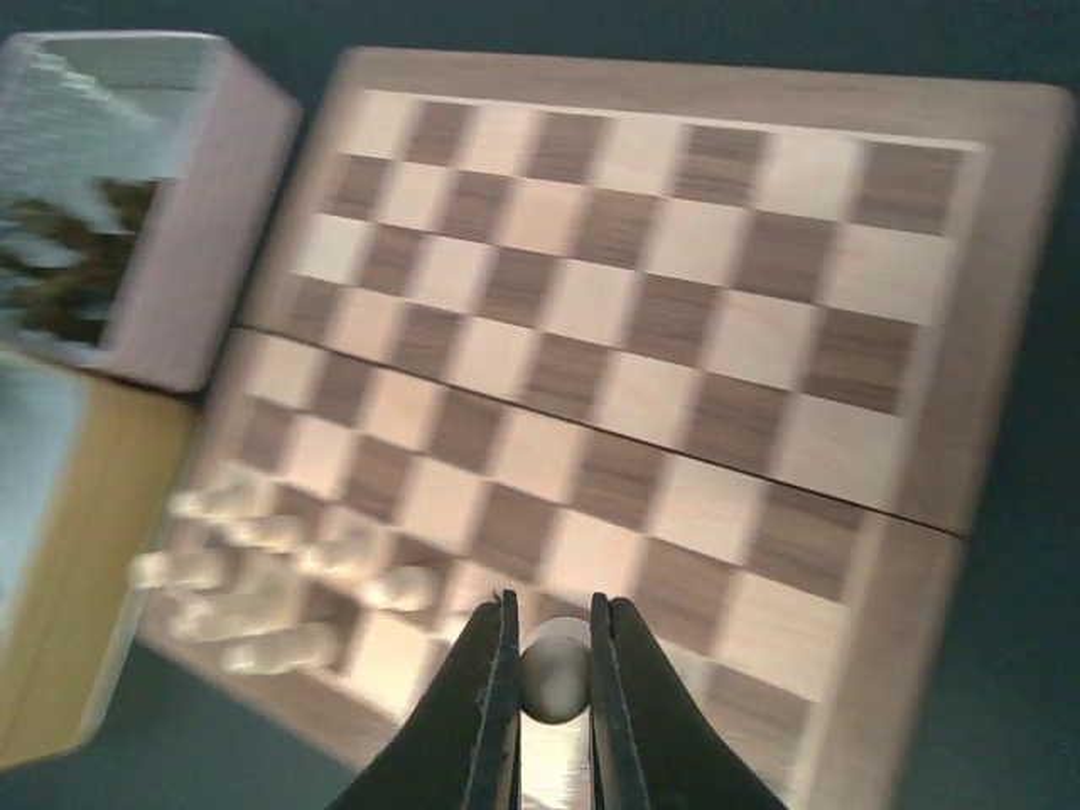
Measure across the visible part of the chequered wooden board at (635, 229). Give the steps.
True size ~ 11.9 cm
Edge pixels: (585, 422), (665, 116)
Size in the image = sqrt((665 - 585)**2 + (422 - 116)**2) = 316 px
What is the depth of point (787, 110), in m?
0.230
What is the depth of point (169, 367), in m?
0.320
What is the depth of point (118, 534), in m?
0.303
